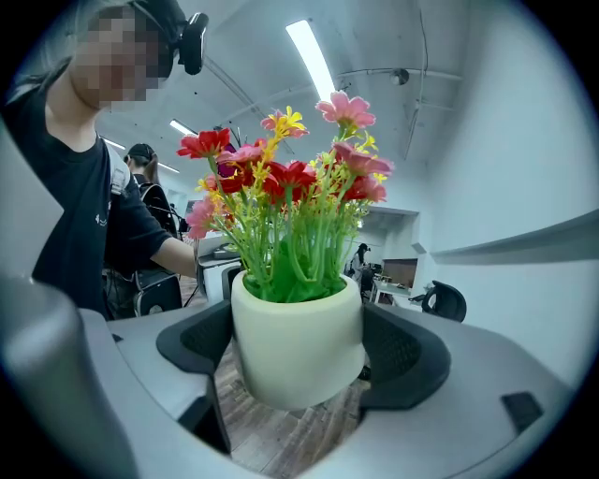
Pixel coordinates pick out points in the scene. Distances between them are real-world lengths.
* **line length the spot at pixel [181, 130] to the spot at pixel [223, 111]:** 0.97 m
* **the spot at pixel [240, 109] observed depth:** 2.19 m
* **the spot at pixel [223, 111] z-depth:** 2.26 m
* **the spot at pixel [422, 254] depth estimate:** 1.96 m
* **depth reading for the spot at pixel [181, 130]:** 1.91 m
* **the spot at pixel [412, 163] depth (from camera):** 2.03 m
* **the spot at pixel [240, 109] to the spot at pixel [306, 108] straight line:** 1.39 m
